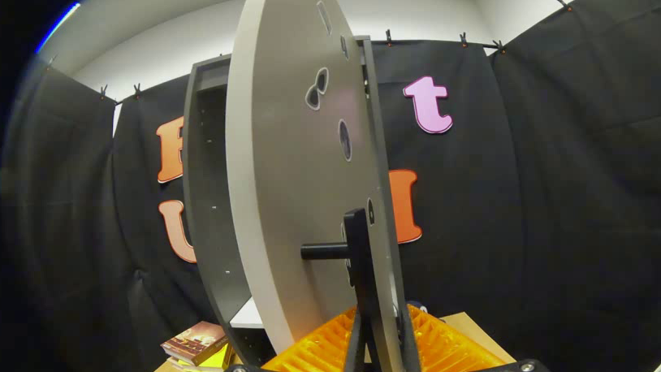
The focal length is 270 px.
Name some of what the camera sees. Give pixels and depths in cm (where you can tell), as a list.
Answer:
- shoe cabinet [206,170]: 52.6 cm
- orange ribbed rack [448,351]
- black handle [360,260]: 11.8 cm
- white shelf [248,314]: 50.6 cm

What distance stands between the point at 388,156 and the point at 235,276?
0.69 m

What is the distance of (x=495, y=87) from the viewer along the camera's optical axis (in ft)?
2.97

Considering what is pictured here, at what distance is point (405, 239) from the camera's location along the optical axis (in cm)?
92.5

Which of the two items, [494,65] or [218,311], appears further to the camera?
[494,65]

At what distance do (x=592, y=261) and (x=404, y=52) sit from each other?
1188 millimetres

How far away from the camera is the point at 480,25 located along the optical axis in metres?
1.33

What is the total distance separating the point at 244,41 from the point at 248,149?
68mm

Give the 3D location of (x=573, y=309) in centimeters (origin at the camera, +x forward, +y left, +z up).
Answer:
(56.3, -86.8, -53.1)

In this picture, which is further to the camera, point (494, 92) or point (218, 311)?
point (494, 92)

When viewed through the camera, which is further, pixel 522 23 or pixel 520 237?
pixel 522 23

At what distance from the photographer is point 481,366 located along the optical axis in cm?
5.9

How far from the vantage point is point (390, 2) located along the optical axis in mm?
1342

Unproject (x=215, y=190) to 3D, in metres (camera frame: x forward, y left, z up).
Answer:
(0.562, 0.261, -0.009)

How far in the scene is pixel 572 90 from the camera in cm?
57.2

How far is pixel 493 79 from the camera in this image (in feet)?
2.98

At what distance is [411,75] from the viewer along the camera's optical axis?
949 mm

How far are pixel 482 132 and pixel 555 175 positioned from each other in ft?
1.14
